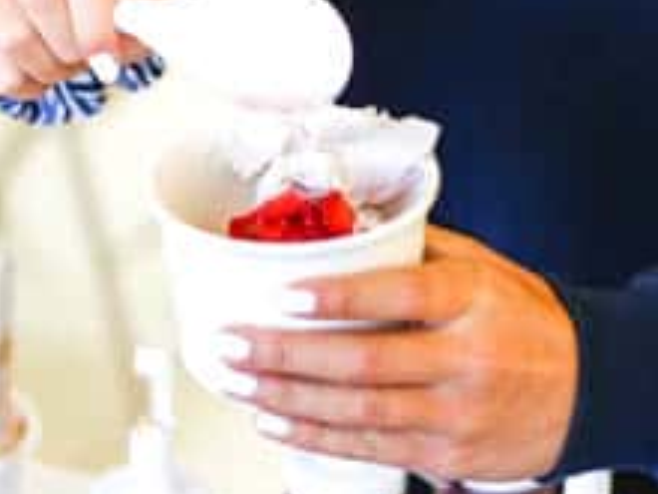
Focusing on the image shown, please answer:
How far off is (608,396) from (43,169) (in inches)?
91.4

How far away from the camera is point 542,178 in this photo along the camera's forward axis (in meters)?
1.14

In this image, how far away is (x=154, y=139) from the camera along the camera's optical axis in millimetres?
3150

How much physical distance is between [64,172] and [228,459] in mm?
863

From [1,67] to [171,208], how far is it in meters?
0.17

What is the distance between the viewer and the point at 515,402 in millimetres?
845

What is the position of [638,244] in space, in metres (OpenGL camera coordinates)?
(0.17, 0.00, -1.14)

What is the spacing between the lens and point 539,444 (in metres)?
0.86

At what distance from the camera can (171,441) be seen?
0.92 m

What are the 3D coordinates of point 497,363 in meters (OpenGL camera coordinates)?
(0.07, -0.05, -0.83)

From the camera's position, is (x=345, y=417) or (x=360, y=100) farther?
(x=360, y=100)

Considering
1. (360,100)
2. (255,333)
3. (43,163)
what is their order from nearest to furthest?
1. (255,333)
2. (360,100)
3. (43,163)

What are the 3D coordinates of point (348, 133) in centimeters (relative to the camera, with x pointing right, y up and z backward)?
(1, 5, -87)

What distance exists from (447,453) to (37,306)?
78.1 inches

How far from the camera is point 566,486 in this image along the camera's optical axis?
919 mm

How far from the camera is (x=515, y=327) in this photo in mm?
838

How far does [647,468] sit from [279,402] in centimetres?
17

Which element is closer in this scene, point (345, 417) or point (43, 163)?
point (345, 417)

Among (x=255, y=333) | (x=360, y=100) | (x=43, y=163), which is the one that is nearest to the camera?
(x=255, y=333)

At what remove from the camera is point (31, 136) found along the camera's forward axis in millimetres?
3055

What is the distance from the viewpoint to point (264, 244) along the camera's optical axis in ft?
2.59

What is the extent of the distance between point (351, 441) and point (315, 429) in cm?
2

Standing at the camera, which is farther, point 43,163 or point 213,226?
point 43,163
